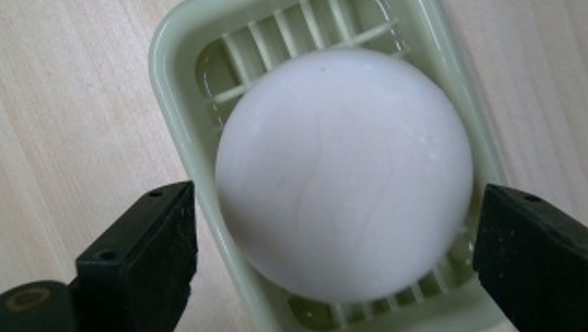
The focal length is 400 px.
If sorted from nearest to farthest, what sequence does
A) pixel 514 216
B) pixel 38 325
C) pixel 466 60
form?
1. pixel 38 325
2. pixel 514 216
3. pixel 466 60

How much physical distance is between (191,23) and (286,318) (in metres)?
0.094

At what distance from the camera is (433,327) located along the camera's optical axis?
0.119 m

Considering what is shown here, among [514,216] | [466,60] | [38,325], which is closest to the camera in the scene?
[38,325]

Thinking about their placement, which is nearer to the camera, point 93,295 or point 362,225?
point 93,295

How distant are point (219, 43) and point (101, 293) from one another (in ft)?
0.316

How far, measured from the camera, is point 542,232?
0.242 ft

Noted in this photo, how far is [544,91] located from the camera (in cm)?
14.1

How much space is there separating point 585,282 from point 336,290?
5.4 cm

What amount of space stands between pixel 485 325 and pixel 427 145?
0.061 metres

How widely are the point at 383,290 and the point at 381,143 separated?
3.7 centimetres

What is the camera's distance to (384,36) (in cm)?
12.4

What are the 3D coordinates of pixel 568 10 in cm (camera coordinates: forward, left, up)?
(13.7, -9.3, 5.3)

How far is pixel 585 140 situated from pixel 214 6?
0.133 metres

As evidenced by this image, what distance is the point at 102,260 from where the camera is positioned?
6.5cm

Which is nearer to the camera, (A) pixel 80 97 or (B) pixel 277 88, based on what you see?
(B) pixel 277 88

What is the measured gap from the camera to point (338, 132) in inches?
3.82

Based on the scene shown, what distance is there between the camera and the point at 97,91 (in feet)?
0.507

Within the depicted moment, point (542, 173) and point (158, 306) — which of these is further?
point (542, 173)

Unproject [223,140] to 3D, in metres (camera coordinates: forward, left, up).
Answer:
(0.107, 0.019, 0.007)

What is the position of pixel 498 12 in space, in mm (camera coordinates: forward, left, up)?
(139, -70, 53)

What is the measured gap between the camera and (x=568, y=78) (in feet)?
0.457

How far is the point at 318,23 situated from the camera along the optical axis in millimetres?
134
